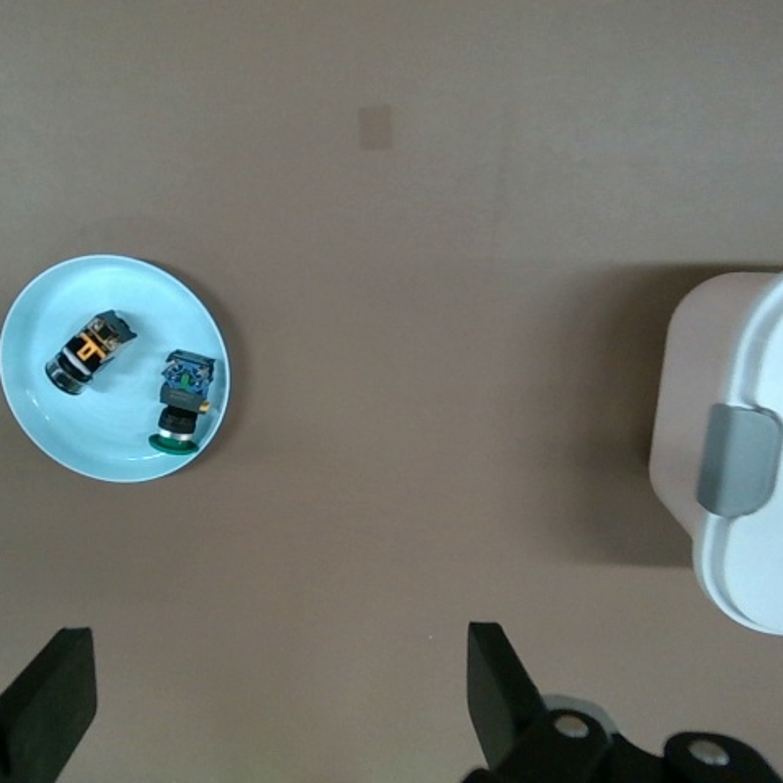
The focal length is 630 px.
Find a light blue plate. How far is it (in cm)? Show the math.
Location: (97, 431)
Endpoints: (37, 445), (189, 293)
Size in the image = sqrt((189 - 37)^2 + (445 - 293)^2) = 215 px
Physical size: about 18.1 cm
Distance from the camera = focal length * physical size / size in the image = 630 * 18.1 / 215 = 53.0 cm
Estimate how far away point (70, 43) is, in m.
0.452
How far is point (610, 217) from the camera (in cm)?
46.9
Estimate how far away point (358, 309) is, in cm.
49.5
